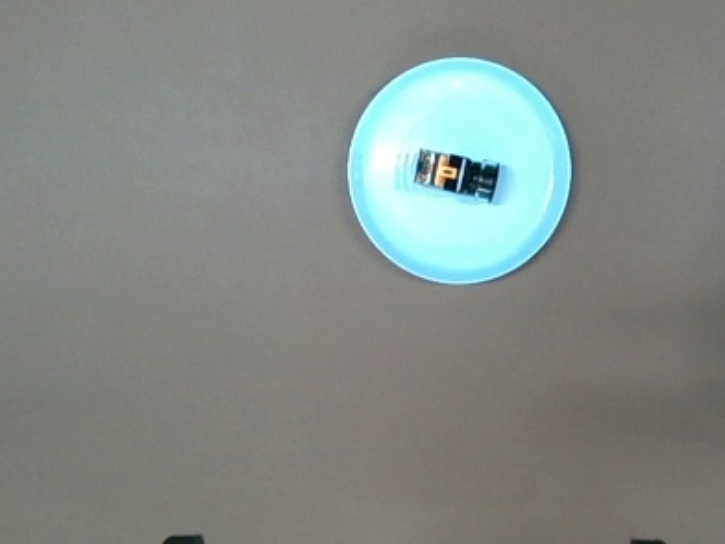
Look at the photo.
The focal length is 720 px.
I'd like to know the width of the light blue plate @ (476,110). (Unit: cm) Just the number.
19
